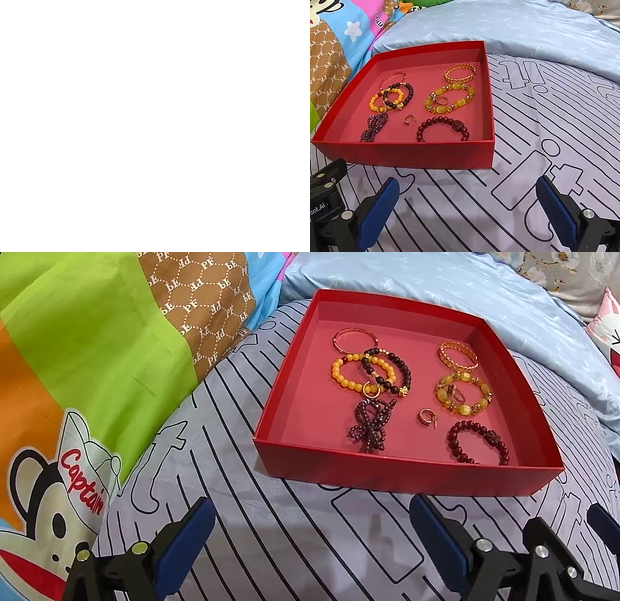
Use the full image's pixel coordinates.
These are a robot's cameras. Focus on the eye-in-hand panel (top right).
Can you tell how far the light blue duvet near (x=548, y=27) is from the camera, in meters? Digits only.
0.416
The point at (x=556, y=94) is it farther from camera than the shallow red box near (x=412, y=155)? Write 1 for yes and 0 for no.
1
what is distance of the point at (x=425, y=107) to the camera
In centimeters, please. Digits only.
25.0
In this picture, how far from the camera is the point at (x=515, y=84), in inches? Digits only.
10.8
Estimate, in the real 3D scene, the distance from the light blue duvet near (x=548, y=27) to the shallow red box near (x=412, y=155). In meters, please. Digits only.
0.526
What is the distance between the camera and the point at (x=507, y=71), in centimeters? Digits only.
30.5
